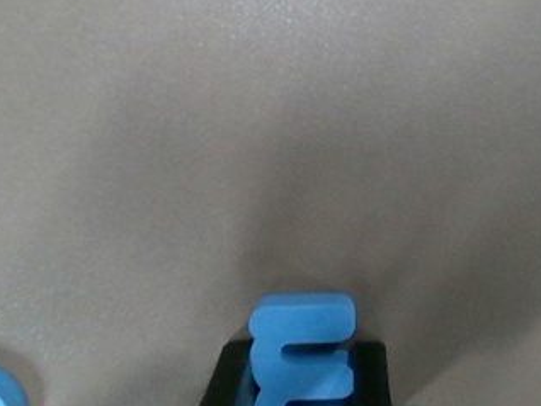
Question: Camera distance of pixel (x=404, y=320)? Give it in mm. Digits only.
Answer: 160

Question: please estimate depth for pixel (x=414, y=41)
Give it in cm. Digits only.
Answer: 14.5

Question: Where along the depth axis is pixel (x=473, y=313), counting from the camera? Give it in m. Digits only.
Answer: 0.158

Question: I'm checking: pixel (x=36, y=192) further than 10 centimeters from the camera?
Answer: yes

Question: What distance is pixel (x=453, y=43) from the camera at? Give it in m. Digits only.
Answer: 0.144

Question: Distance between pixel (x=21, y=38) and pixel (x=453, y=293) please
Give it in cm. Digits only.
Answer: 11.7

